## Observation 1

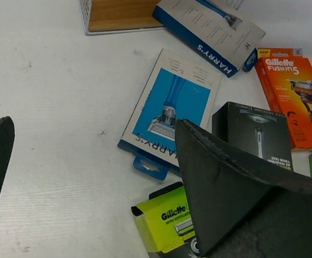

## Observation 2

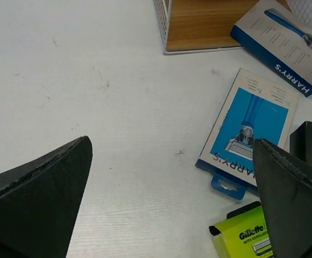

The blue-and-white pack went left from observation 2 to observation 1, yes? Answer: Yes
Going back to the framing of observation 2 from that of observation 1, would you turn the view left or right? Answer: Left
